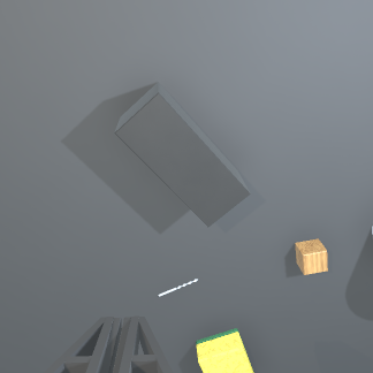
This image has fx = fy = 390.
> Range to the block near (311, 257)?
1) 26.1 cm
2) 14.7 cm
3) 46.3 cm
3) 46.3 cm
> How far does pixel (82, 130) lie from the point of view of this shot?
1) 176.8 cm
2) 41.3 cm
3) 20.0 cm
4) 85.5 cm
2) 41.3 cm
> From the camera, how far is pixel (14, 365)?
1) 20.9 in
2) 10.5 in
1) 20.9 in
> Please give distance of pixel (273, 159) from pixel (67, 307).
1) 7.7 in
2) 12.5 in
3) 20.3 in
2) 12.5 in
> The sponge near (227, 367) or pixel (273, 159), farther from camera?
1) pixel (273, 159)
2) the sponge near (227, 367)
2) the sponge near (227, 367)
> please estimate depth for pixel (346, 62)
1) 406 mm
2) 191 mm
1) 406 mm
